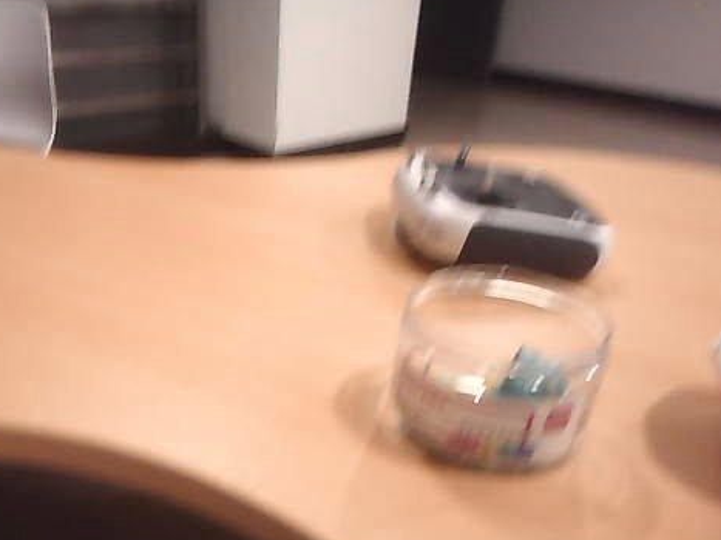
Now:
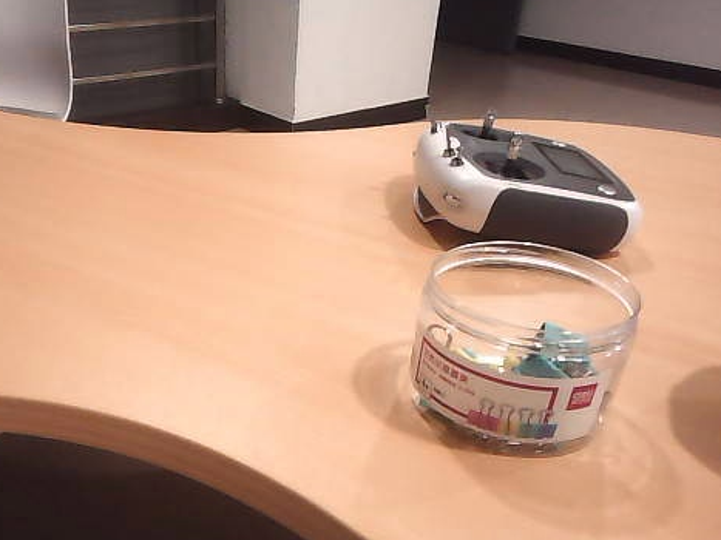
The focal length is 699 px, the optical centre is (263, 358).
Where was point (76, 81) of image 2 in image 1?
[59, 112]
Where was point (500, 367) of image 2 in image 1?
[478, 392]
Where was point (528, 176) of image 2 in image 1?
[503, 205]
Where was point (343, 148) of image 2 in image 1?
[324, 179]
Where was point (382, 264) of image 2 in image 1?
[363, 291]
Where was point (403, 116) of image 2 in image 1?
[383, 146]
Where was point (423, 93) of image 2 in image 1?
[401, 122]
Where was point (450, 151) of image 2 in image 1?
[426, 183]
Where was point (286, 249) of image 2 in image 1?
[269, 277]
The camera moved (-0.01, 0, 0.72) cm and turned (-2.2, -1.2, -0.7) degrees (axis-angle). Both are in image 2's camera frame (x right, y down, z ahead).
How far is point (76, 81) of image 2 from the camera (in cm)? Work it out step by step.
Match in image 1: (59, 112)
Lens distortion: small
With the camera's turn undone = (59, 112) rotated by (2.2, 1.2, 0.7) degrees = (75, 81)
Parallax in x = 75 − 76 = -1 px, too small to triangulate
Estimated depth ≈ 312.6 cm
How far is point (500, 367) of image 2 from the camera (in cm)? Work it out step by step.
Match in image 1: (478, 392)
Lens distortion: small
With the camera's turn undone = (478, 392) rotated by (2.2, 1.2, 0.7) degrees = (494, 368)
Parallax in x = 494 − 500 = -6 px, too small to triangulate
Estimated depth ≈ 31.5 cm
